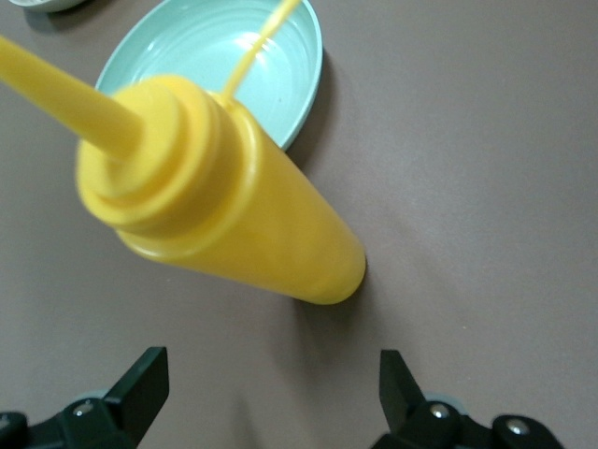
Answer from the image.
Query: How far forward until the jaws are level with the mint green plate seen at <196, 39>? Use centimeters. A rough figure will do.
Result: 16 centimeters
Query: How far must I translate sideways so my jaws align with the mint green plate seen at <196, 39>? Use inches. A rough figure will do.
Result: 3 inches left
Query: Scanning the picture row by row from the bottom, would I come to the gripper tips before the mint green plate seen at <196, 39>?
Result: yes
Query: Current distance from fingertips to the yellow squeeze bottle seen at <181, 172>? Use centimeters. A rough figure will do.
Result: 12 centimeters
